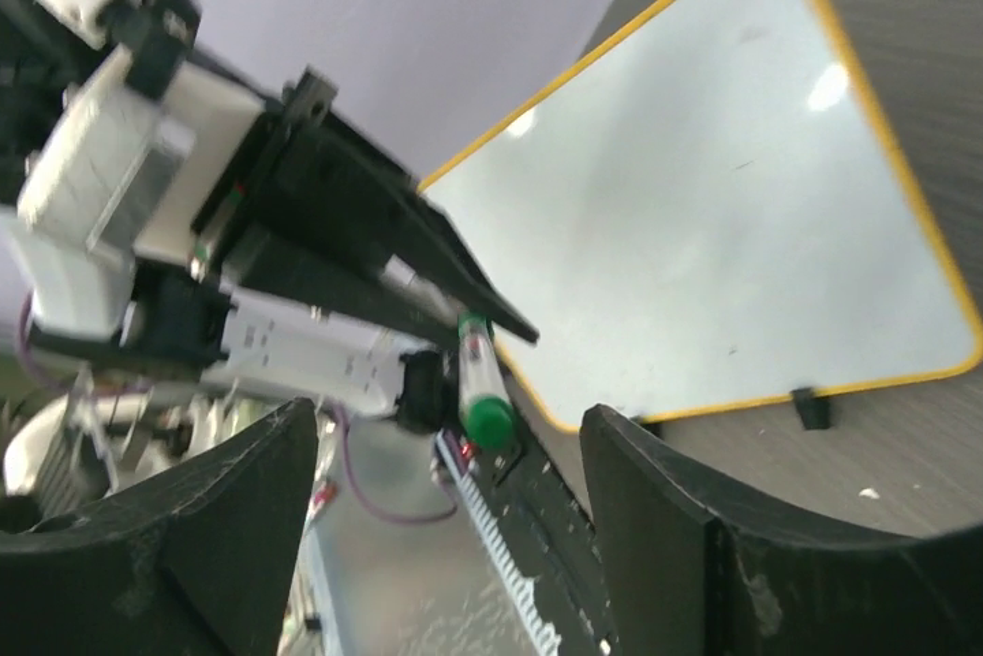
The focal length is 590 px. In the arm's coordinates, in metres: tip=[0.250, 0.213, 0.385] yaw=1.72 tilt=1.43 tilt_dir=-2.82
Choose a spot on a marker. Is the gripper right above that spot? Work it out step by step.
Marker: pixel (486, 409)
Where the gripper would land: (914, 542)
Gap right in the picture ≈ 0.012 m, after correcting for the viewing angle (in raw pixels, the point is left of the landing spot)
Gap up in the picture ≈ -0.004 m
Picture right, in the arm's axes = (cos(yaw), sin(yaw)) = (cos(1.72), sin(1.72)) = (-0.149, 0.989)
Picture up, in the arm's axes = (-sin(yaw), cos(yaw)) = (-0.989, -0.149)
Move = gap right * picture right + gap up * picture up = 0.012 * (-0.149, 0.989) + (-0.004) * (-0.989, -0.149) = (0.002, 0.012) m
Target = tip + move = (0.250, 0.213) + (0.002, 0.012) = (0.252, 0.225) m
Distance to move = sqrt(0.002^2 + 0.012^2) = 0.012 m
Lined up (within 0.02 m)? 0.012 < 0.02, so yes
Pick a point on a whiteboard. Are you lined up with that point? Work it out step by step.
Whiteboard: pixel (687, 211)
Where the gripper would land: (914, 542)
Gap right in the picture ≈ -0.028 m
Gap up in the picture ≈ 0.198 m
Picture right, in the arm's axes = (cos(yaw), sin(yaw)) = (cos(1.72), sin(1.72)) = (-0.149, 0.989)
Picture up, in the arm's axes = (-sin(yaw), cos(yaw)) = (-0.989, -0.149)
Move = gap right * picture right + gap up * picture up = -0.028 * (-0.149, 0.989) + 0.198 * (-0.989, -0.149) = (-0.192, -0.057) m
Target = tip + move = (0.250, 0.213) + (-0.192, -0.057) = (0.058, 0.156) m
Distance to move = sqrt((-0.192)^2 + (-0.057)^2) = 0.200 m
Lined up (within 0.02 m)? 0.200 >= 0.02, so no
